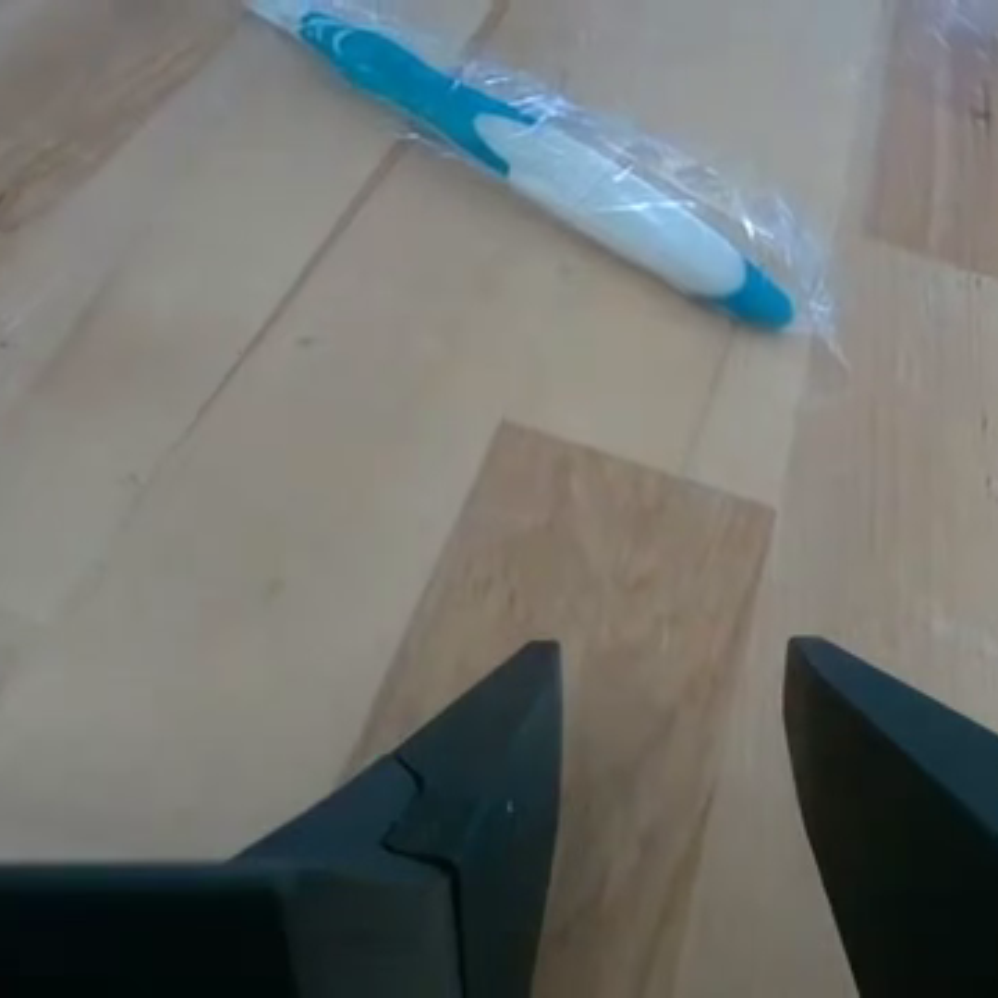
| the blue-and-white toothbrush located at (550,164) fingertip range | 107 millimetres |
